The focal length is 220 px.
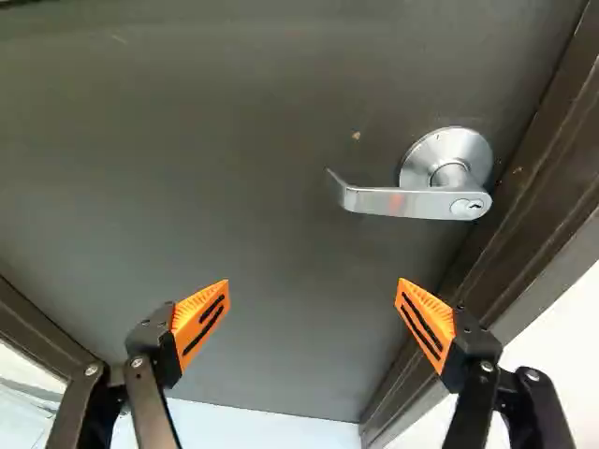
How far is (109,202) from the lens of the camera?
297 millimetres

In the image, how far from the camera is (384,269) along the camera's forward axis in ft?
1.05

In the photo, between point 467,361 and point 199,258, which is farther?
point 199,258

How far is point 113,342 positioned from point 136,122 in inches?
23.70

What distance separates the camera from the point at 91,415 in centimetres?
8.5

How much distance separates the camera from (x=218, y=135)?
232 millimetres

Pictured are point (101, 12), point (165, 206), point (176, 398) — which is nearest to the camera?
point (101, 12)

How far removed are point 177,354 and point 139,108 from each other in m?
0.24

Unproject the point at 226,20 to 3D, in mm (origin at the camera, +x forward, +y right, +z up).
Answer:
(177, -65, 175)

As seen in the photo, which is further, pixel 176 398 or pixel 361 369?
pixel 176 398

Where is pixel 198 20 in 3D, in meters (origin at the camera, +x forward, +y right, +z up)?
(0.179, -0.089, 0.177)

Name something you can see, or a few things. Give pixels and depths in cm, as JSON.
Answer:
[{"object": "silver lever handle", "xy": [402, 201], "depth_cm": 18.6}]

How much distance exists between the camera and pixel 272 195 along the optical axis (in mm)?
268

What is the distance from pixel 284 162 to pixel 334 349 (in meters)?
0.40

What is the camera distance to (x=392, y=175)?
0.24 m

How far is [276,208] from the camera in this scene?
277 millimetres

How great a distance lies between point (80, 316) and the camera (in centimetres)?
50.2

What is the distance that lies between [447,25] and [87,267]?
585mm
